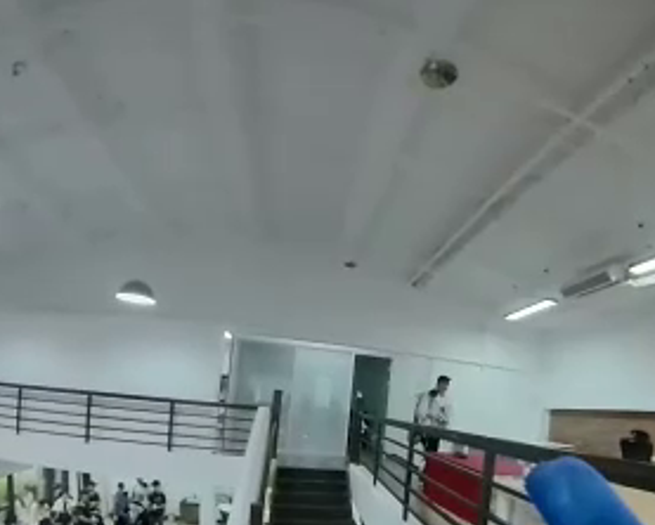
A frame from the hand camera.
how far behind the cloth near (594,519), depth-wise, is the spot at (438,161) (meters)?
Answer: 3.58 meters
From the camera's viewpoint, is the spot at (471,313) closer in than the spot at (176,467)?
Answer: no
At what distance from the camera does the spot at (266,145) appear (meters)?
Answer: 4.07 meters
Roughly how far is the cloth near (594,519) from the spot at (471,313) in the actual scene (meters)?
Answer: 6.75 meters
